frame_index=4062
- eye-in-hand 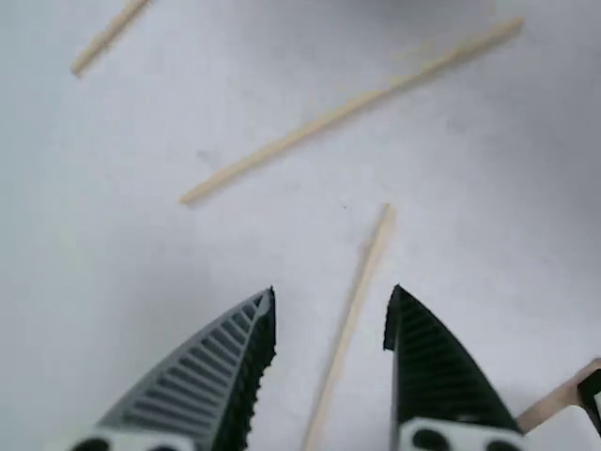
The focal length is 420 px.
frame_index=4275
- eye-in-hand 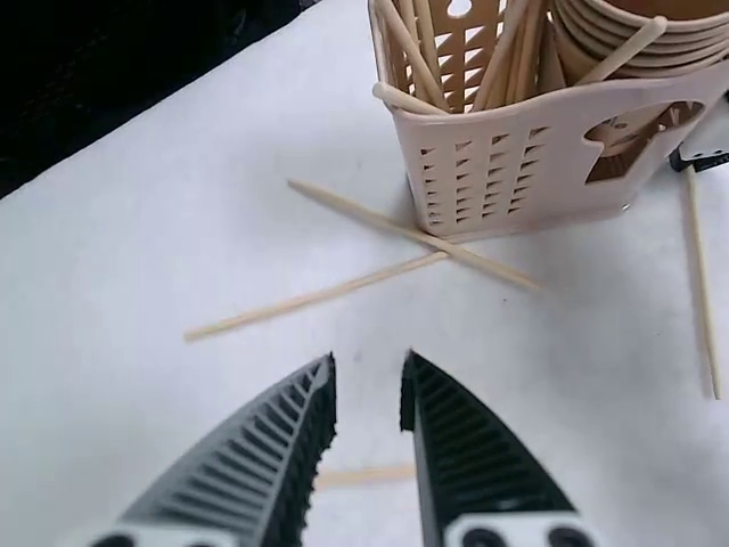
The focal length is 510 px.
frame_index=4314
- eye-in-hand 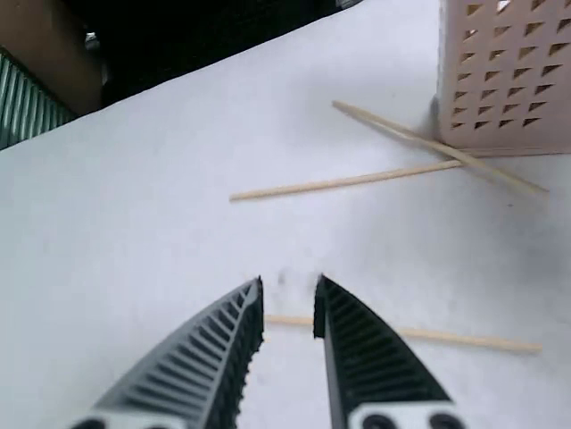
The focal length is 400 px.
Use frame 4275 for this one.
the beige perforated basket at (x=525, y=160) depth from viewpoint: 0.239 meters
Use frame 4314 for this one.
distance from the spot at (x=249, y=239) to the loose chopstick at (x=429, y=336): 0.152 meters
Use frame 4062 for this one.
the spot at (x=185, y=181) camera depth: 0.256 meters
